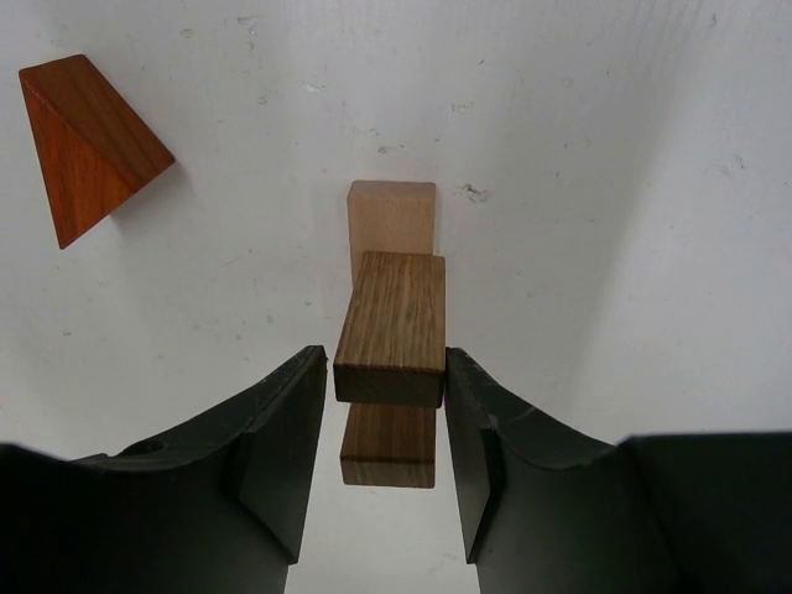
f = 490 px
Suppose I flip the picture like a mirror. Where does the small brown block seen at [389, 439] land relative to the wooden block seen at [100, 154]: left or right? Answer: left
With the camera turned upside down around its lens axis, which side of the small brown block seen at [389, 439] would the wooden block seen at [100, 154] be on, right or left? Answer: right
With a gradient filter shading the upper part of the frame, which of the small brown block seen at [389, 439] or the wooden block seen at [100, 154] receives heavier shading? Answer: the wooden block
